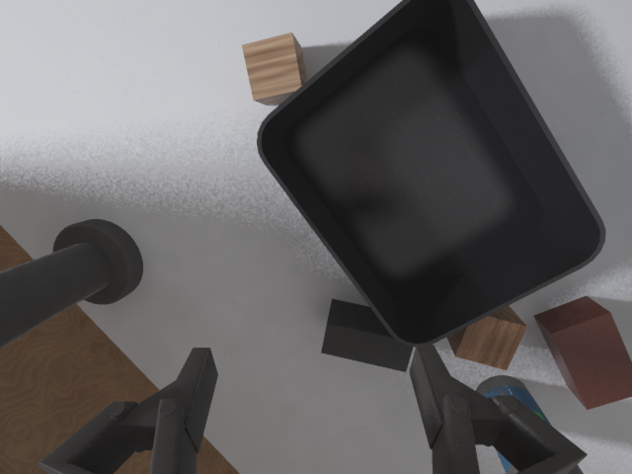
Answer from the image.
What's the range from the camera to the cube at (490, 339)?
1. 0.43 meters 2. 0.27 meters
2
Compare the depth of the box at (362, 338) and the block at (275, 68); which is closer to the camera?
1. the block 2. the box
1
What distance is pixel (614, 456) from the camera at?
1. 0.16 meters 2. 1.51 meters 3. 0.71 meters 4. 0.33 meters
4
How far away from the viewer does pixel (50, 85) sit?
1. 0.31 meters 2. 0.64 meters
1
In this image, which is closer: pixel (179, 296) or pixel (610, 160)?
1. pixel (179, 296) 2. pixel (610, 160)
2
